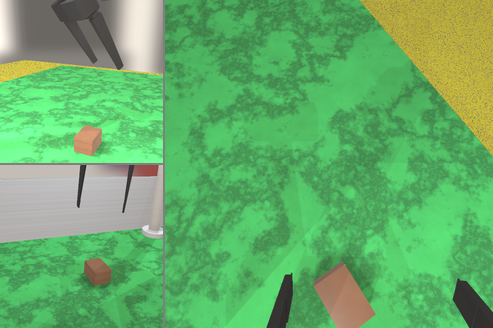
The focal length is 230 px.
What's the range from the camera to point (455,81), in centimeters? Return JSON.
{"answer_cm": 129}

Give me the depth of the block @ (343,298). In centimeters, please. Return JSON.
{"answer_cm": 27}

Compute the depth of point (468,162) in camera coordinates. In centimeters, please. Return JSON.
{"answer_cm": 36}

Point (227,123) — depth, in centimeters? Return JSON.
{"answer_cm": 38}

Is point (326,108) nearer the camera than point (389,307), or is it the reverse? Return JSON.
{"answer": "point (389,307)"}

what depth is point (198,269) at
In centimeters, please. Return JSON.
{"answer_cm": 31}

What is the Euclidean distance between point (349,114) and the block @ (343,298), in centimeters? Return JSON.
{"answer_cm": 27}

